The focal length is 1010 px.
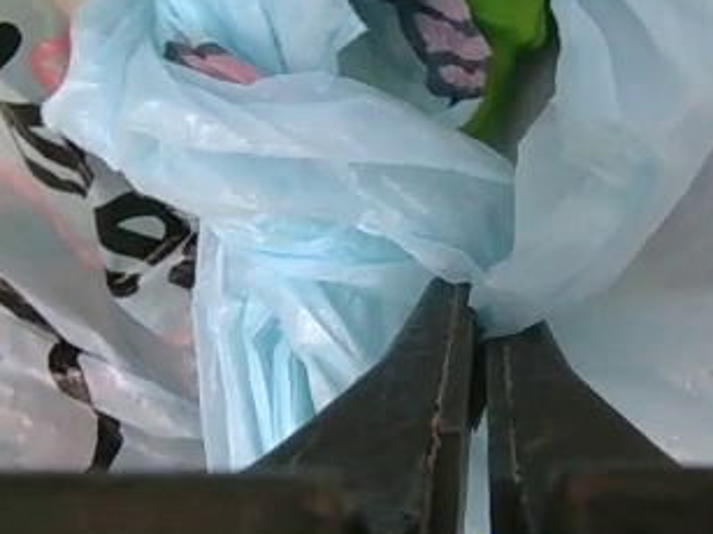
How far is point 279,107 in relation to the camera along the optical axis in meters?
0.130

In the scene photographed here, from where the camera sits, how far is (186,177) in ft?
0.435

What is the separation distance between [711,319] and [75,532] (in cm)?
14.3

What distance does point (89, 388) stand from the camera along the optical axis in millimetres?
216

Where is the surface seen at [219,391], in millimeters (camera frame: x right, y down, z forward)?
(-20, 19, 162)

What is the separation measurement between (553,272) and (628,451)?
36 millimetres

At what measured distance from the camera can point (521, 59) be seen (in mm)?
150

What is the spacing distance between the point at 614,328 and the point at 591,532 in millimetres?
133

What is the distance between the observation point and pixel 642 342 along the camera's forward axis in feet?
0.532

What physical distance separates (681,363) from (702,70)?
0.069 metres

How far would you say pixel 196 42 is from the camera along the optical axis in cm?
13.6

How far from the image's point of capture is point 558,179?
11.8 centimetres

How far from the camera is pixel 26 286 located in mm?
195

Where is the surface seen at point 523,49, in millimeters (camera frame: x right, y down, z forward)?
(26, -33, 149)

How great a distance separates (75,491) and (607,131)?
0.085 meters

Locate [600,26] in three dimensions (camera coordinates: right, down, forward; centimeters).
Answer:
(2.8, -2.7, 11.0)

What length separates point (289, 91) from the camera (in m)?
0.130
